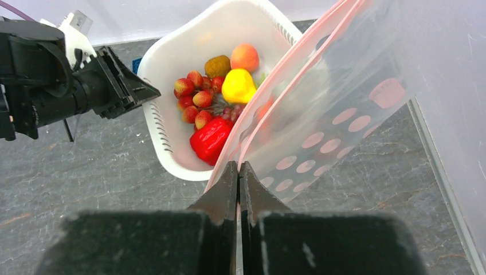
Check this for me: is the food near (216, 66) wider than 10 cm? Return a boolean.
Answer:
False
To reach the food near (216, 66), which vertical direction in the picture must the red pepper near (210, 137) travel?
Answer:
Up
